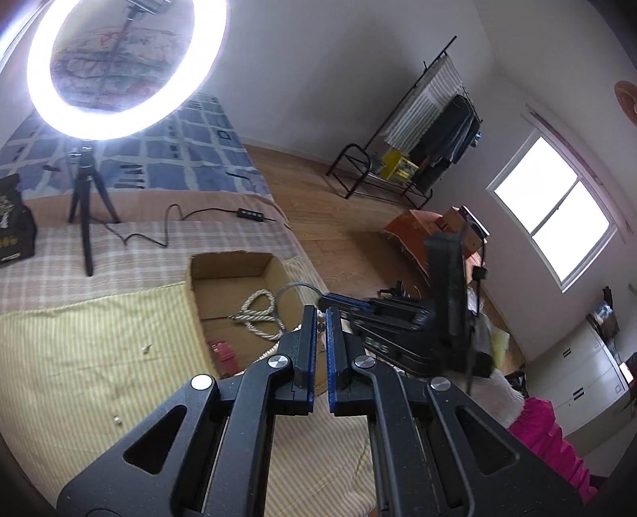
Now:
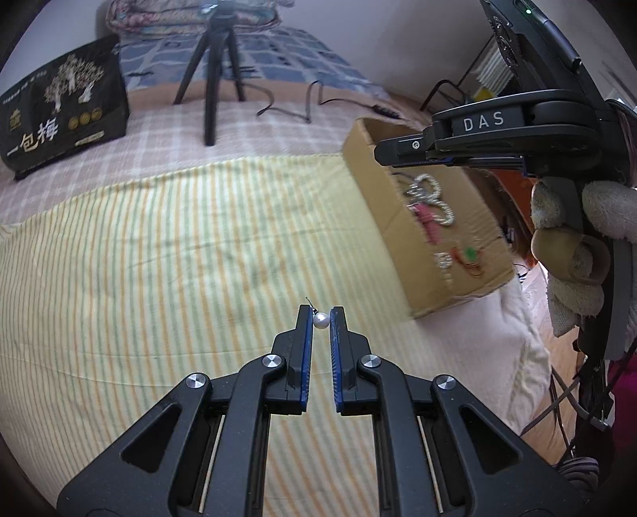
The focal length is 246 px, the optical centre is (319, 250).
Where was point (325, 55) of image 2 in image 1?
[222, 135]
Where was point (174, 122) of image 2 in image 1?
[66, 248]
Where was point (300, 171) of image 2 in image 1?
[147, 305]
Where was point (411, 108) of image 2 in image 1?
[315, 172]
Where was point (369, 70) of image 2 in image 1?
[275, 138]
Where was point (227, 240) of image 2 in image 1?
[99, 365]
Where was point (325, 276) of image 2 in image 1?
[160, 392]
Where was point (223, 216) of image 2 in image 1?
[96, 346]
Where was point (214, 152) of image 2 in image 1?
[91, 285]
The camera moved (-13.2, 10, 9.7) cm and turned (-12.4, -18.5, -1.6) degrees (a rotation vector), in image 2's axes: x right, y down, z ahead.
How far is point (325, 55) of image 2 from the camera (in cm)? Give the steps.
Same point in image 1: (222, 135)
Lens distortion: too large to triangulate
Depth ≈ 73.7 cm
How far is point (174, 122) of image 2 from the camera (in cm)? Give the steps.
Same point in image 1: (66, 248)
Lens distortion: too large to triangulate
Depth ≈ 26.9 cm
